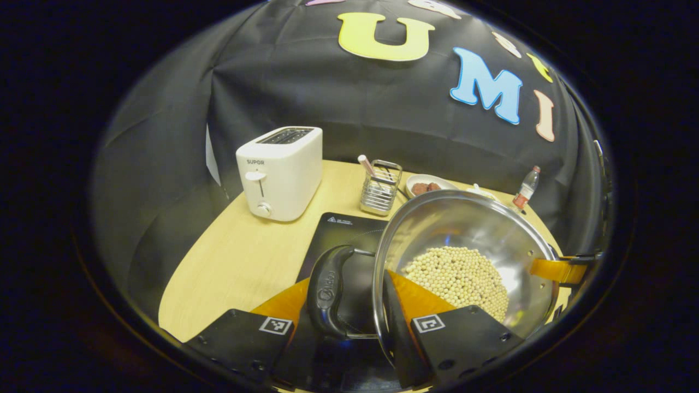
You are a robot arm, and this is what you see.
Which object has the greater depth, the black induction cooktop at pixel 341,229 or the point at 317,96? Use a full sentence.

Ranking the black induction cooktop at pixel 341,229 and the point at 317,96 by depth, the farther comes out as the point at 317,96.

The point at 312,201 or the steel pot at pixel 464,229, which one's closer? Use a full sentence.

Measured from the camera, the closer of the steel pot at pixel 464,229 and the point at 312,201 is the steel pot at pixel 464,229.

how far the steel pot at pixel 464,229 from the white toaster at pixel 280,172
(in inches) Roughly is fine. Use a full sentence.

In the real scene, the steel pot at pixel 464,229 and the white toaster at pixel 280,172 are separated by 13 in, point to point.

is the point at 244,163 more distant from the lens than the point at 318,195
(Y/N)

N

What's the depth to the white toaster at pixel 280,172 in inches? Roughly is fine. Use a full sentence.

From where the picture was taken, the white toaster at pixel 280,172 is about 11 in away.

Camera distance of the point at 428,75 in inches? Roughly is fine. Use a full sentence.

The point at 428,75 appears at a camera distance of 16 in.

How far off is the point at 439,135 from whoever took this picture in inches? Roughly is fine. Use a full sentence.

The picture puts the point at 439,135 at a depth of 21 in.

